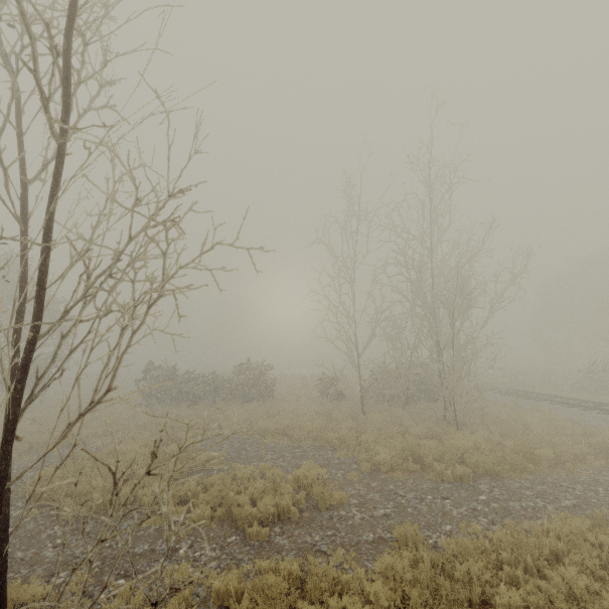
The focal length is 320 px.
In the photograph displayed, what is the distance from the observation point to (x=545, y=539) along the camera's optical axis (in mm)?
6482

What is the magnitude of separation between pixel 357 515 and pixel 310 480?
188 cm

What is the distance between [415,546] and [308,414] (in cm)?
1220

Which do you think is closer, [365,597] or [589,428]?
[365,597]

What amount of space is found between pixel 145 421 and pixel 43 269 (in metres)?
18.6

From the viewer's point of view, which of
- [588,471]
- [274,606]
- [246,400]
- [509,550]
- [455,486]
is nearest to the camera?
[274,606]

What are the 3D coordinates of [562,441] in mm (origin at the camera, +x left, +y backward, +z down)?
(-10195, -12940, 5442)

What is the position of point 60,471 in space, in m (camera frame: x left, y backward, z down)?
(7.81, -10.16, 5.36)

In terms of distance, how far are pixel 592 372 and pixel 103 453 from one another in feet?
106

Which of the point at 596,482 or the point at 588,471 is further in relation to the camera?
the point at 588,471

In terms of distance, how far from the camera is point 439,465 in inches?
429

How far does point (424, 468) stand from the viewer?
37.1 feet

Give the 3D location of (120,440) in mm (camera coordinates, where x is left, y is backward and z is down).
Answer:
(3031, -5228, 2238)

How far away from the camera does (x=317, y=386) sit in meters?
24.3

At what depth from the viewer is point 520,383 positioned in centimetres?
2808

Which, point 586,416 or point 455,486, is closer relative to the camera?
point 455,486

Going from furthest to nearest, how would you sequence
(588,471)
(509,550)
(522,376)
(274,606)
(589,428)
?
(522,376), (589,428), (588,471), (509,550), (274,606)

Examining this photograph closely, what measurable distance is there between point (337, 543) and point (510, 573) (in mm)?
3231

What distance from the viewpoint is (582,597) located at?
5107 millimetres

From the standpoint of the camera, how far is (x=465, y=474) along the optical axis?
10.1 metres

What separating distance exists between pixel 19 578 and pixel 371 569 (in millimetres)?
6646

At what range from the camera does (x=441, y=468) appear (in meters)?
10.4

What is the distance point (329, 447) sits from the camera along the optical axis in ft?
46.0
